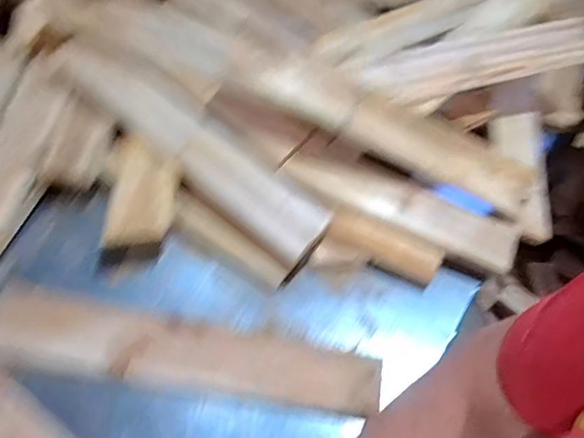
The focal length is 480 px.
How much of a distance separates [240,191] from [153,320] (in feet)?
0.678

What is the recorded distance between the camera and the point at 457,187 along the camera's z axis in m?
0.739

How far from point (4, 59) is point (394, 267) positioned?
2.364 feet

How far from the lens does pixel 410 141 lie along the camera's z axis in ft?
2.351

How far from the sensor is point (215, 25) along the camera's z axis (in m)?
0.828

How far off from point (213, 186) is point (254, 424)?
0.319 meters

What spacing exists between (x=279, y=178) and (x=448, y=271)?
0.290 m

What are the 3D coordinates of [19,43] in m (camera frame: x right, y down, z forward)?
(-0.455, -0.293, 0.801)

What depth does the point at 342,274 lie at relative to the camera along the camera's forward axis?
69.7cm

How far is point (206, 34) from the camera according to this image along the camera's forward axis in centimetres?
78.9

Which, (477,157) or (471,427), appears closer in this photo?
(471,427)

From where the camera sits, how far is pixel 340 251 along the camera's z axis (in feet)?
2.247

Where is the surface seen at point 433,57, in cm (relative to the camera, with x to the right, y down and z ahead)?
(23.0, -26.2, 77.5)

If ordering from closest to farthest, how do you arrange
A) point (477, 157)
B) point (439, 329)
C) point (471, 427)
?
point (471, 427)
point (439, 329)
point (477, 157)

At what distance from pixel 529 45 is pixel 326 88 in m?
0.391

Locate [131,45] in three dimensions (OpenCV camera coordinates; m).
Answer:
(-0.256, -0.276, 0.764)

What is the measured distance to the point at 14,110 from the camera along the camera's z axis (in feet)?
2.459

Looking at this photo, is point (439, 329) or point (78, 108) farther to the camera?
point (78, 108)

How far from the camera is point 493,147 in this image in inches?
29.06

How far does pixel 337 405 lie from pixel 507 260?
13.45 inches

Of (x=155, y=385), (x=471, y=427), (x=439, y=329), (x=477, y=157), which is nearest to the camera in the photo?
(x=471, y=427)

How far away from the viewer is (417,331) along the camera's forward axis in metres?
0.653

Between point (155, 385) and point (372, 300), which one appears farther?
point (372, 300)
